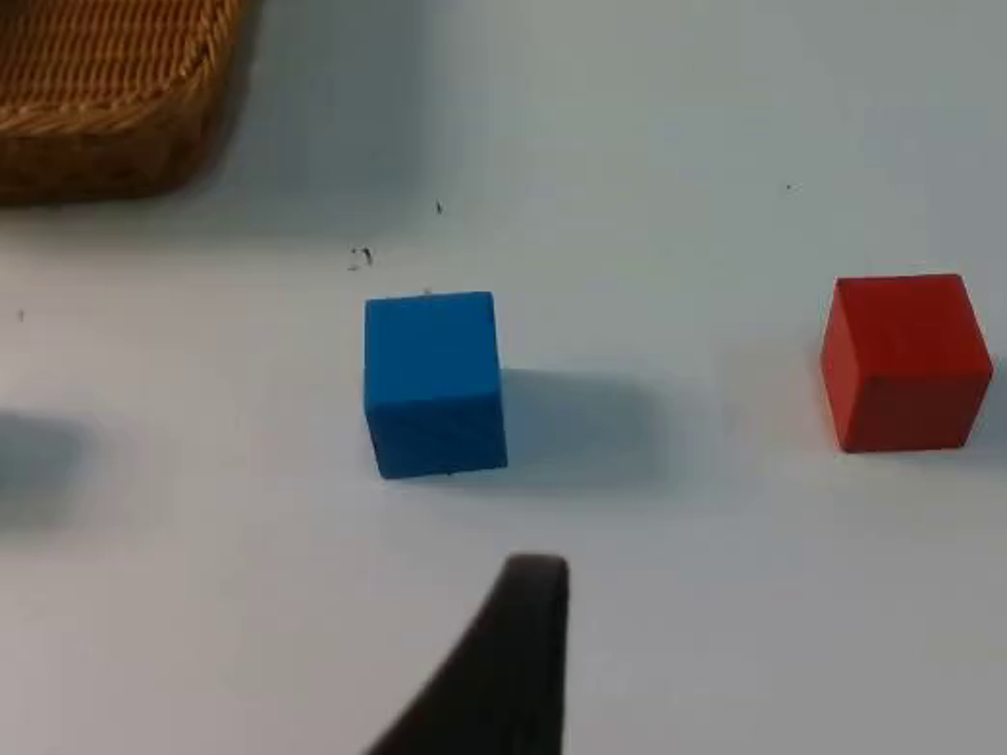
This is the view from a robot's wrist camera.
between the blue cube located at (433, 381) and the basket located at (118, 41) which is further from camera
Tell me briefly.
The basket, by depth.
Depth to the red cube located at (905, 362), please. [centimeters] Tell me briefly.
43.4 centimetres from the camera.
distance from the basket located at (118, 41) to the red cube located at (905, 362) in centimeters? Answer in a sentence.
It's about 44.9 centimetres.
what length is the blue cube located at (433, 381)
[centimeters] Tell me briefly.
6.9 centimetres end to end.
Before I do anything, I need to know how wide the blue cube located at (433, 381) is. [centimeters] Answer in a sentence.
My estimate is 4.9 centimetres.
